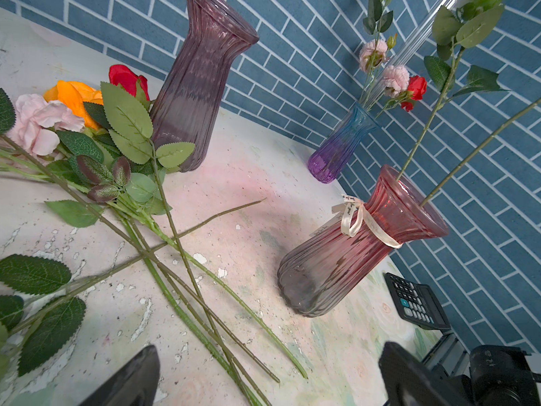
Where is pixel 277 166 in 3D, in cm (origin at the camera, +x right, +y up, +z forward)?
(1.7, 8.8, 63.1)

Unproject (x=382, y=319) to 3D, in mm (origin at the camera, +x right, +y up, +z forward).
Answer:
(238, -232, 465)

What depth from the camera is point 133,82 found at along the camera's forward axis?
33.8cm

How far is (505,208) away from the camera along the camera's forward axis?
586mm

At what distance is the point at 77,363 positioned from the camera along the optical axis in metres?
0.175

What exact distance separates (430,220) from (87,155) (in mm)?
376

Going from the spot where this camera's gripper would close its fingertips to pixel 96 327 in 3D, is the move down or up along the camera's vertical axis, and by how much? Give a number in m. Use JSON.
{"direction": "down", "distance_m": 0.047}

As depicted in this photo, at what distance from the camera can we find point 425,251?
0.701 m

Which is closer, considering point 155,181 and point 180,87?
point 155,181

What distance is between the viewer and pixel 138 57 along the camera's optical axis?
529mm

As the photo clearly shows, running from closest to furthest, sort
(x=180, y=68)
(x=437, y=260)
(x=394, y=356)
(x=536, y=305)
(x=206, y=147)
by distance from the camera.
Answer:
(x=394, y=356) < (x=180, y=68) < (x=206, y=147) < (x=536, y=305) < (x=437, y=260)

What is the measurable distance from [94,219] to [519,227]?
2.868 feet

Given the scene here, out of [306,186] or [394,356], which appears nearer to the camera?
[394,356]

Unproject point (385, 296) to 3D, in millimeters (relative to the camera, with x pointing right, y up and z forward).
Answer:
(279, -212, 533)

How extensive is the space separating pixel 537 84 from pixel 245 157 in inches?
28.61

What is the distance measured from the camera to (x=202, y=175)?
421mm

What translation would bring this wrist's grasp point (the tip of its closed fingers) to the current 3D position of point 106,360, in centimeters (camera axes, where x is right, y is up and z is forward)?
(-14.1, -6.9, 9.6)

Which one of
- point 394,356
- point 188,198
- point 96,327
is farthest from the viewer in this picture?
point 188,198

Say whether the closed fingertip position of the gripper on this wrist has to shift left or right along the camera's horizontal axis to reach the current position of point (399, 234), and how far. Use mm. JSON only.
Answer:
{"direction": "right", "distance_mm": 146}

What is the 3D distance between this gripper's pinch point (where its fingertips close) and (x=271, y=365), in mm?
218

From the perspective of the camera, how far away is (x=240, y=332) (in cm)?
27.1

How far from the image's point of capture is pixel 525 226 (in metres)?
0.555

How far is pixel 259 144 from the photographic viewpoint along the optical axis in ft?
2.153

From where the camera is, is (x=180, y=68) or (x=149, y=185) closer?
(x=149, y=185)

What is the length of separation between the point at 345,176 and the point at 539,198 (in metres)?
0.524

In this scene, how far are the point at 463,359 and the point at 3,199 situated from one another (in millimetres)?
915

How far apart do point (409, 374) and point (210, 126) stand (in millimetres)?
363
